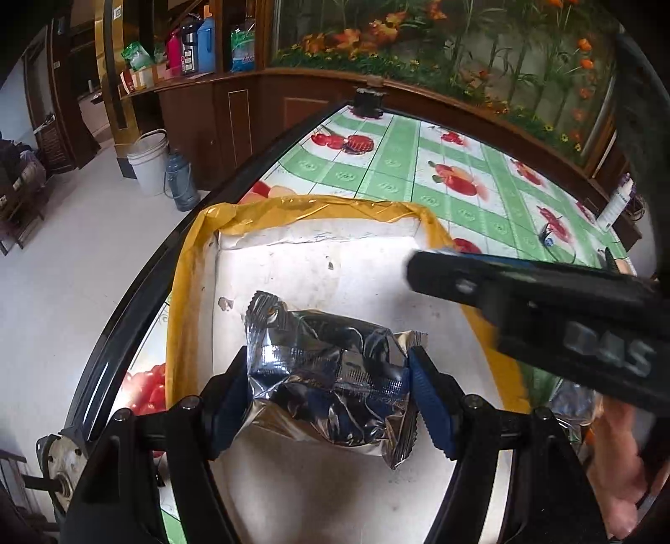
(1) Along the viewing direction, how far away is the crumpled silver foil snack packet located at x=331, y=376? Answer in cm. Answer in a sentence.
Solution: The crumpled silver foil snack packet located at x=331, y=376 appears at a camera distance of 9.3 cm.
(2) Guess how far the white foam box located at x=318, y=234 is from the lens. Answer in cm. Answer in a sentence.
Solution: The white foam box located at x=318, y=234 appears at a camera distance of 20.9 cm.
(3) More than 50 cm between the camera and the surface at x=304, y=201?
Solution: No.
(4) Let me know the depth of the surface at x=351, y=93. Answer in cm. Answer in a sentence.
Solution: From the lens, the surface at x=351, y=93 is about 94.3 cm away.
(5) Could you figure out which of the surface at x=135, y=324 and the surface at x=158, y=200 is farther away? Answer in a sentence.
Solution: Out of the surface at x=135, y=324 and the surface at x=158, y=200, the one further from the camera is the surface at x=158, y=200.
(6) depth from camera for the white bucket located at x=148, y=163
Answer in cm. Answer in a sentence.
Solution: The distance from the camera to the white bucket located at x=148, y=163 is 118.3 cm.
(7) How far into the scene is the surface at x=530, y=131, counting from the camera? Answer in cm. Answer in a sentence.
Solution: From the lens, the surface at x=530, y=131 is about 81.9 cm away.
